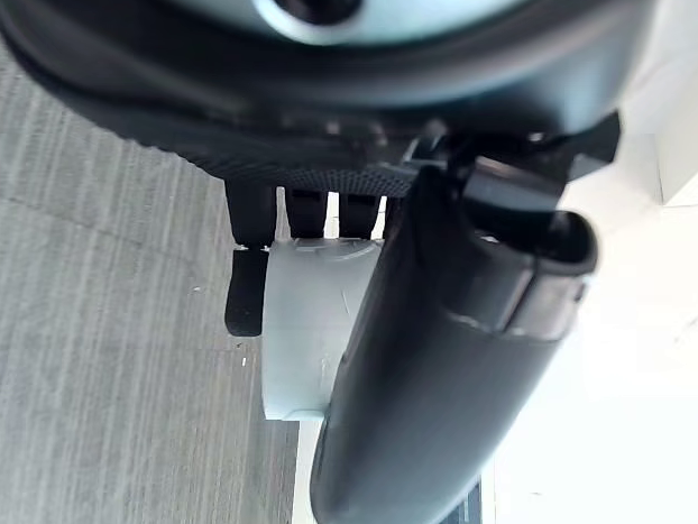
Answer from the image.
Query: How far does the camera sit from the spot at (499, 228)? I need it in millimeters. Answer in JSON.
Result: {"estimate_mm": 54}
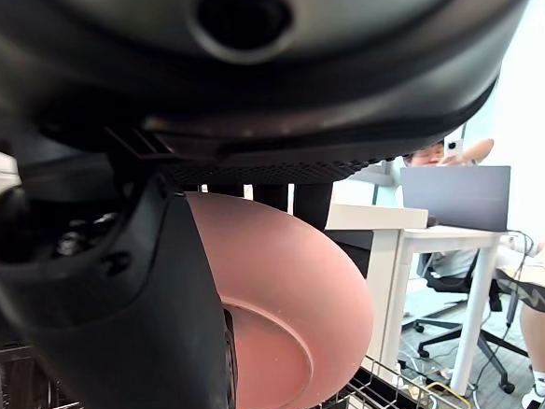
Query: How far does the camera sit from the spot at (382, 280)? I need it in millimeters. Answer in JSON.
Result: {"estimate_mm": 652}
